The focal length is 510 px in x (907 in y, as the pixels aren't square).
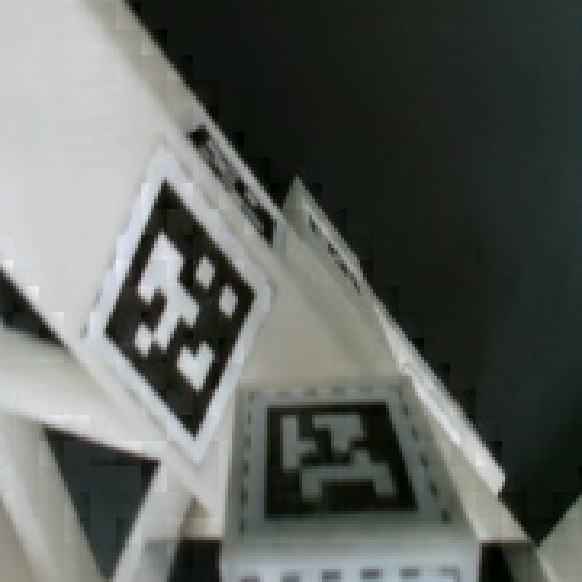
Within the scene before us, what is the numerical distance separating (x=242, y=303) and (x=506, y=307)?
130 millimetres

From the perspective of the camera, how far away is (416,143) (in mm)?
188

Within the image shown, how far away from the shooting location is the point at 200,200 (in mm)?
105

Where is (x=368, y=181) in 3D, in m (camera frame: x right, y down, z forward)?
(0.029, -0.023, 0.190)

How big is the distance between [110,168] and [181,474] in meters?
0.039

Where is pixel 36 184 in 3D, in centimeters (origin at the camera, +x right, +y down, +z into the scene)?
(-5.2, -1.2, 10.5)

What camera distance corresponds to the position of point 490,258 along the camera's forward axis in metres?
0.194

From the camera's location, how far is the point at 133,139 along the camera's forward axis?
0.341ft

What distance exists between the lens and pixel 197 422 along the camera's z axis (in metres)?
0.110

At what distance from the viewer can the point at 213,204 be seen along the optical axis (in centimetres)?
10.5

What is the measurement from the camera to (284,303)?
0.108 metres

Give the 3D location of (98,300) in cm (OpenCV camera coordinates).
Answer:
(-4.0, 0.1, 10.7)

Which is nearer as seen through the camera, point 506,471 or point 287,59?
point 287,59

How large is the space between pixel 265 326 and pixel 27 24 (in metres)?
0.057

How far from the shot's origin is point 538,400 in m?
0.202

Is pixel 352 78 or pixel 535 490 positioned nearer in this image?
pixel 352 78

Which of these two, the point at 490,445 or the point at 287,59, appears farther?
the point at 490,445

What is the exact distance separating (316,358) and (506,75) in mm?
117

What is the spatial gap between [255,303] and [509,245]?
12.6 cm

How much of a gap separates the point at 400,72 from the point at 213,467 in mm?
114

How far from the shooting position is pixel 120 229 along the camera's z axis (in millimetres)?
106
